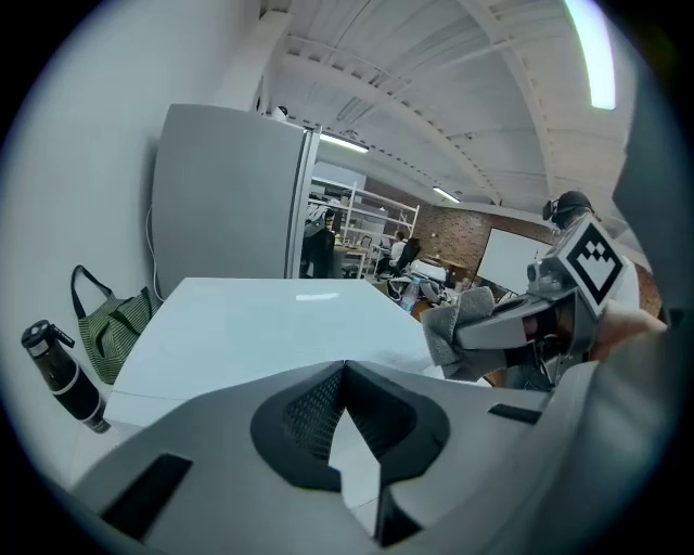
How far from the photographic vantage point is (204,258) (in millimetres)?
461

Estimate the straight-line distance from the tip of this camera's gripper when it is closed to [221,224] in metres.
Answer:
0.603

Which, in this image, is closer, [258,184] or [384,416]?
[384,416]

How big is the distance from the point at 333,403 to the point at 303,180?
67.4 centimetres

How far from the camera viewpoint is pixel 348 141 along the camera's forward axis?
2.438 metres

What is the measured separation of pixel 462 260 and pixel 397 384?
486.0cm

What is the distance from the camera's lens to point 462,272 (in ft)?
12.538

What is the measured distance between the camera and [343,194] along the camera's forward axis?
3530 millimetres

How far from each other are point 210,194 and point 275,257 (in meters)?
0.324

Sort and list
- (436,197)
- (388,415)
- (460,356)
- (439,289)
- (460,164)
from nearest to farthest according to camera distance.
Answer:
1. (388,415)
2. (460,356)
3. (439,289)
4. (460,164)
5. (436,197)

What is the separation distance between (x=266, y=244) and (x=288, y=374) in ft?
1.938

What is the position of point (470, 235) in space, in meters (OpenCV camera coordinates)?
(3.259, -1.003, 3.705)

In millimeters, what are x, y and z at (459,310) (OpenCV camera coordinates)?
(115, 38, 148)

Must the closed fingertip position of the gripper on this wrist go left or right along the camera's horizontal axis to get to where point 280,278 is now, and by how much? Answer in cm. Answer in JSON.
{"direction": "left", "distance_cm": 28.4}

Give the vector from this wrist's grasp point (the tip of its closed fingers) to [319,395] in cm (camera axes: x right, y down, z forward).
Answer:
(-2.2, 0.8, -3.9)

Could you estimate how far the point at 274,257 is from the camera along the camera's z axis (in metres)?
0.609

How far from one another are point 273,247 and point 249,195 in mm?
209

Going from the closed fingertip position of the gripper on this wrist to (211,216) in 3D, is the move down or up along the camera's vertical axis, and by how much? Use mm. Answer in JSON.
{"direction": "up", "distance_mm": 244}

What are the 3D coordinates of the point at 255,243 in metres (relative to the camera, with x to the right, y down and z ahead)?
(-0.338, -0.111, 0.552)

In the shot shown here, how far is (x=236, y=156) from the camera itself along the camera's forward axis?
1.363 ft

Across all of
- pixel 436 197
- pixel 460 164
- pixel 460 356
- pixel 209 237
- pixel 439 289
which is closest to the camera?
pixel 460 356

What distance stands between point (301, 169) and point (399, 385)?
691mm

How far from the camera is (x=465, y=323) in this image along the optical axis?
0.142 metres

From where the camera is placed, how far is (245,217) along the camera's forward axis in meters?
0.505

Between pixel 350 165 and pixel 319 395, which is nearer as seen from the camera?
pixel 319 395

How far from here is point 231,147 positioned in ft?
1.292

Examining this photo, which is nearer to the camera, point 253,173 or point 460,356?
point 460,356
